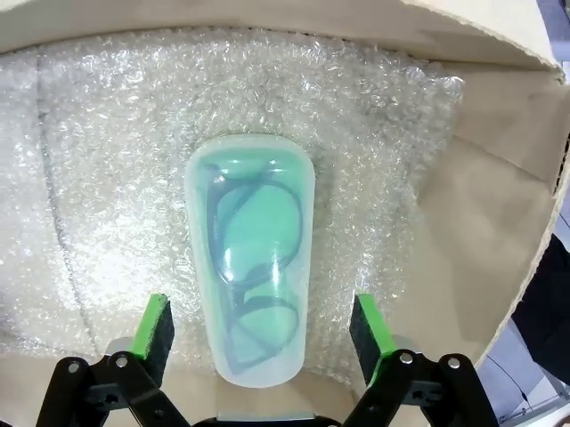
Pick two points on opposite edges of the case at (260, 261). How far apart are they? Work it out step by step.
True span ≈ 6.2 cm
Edge pixels: (195, 258), (309, 264)
Span in the image = √((309 - 195)² + (264 - 258)²) = 114 px
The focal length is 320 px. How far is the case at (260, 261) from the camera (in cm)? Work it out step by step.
Depth = focal length · true span / span in the image = 320 · 6.2 / 114 = 17.4 cm
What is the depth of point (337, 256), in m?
0.196
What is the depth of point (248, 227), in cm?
15.9
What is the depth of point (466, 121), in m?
0.128
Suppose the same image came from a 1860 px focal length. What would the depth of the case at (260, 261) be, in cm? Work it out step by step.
Depth = focal length · true span / span in the image = 1860 · 6.2 / 114 = 101.2 cm
